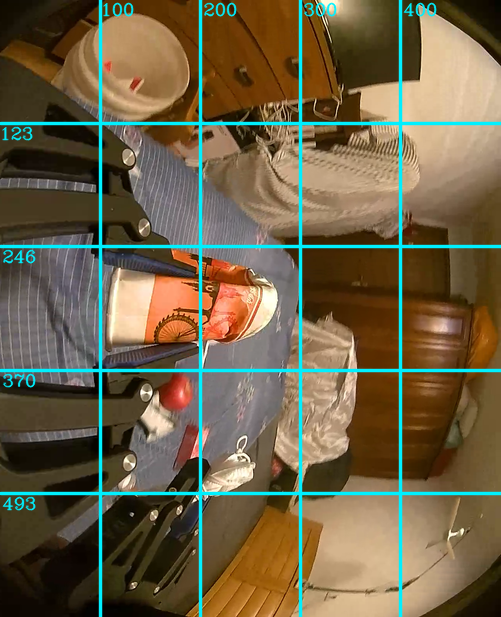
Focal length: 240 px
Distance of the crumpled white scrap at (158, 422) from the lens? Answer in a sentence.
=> Measured from the camera, the crumpled white scrap at (158, 422) is 0.37 metres away.
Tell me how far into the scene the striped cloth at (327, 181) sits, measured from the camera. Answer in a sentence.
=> In camera coordinates, the striped cloth at (327, 181) has a depth of 1.22 metres.
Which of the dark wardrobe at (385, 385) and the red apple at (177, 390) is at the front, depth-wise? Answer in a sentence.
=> Of the red apple at (177, 390) and the dark wardrobe at (385, 385), the one nearer the lens is the red apple.
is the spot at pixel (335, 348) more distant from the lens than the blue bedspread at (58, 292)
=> Yes
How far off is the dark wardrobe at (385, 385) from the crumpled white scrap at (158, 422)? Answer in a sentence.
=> A string stretched from the crumpled white scrap at (158, 422) to the dark wardrobe at (385, 385) would measure 2.21 metres.
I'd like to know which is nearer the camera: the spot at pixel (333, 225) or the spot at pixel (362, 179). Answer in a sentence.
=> Between the spot at pixel (333, 225) and the spot at pixel (362, 179), the lens is nearest to the spot at pixel (362, 179).
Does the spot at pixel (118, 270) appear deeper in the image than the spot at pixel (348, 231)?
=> No
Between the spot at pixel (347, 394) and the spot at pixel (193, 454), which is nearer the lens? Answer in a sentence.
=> Comparing the spot at pixel (193, 454) and the spot at pixel (347, 394), the smaller distance from the camera belongs to the spot at pixel (193, 454).
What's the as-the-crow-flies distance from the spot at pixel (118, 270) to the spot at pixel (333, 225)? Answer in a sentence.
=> The spot at pixel (118, 270) and the spot at pixel (333, 225) sit about 2.28 metres from each other.
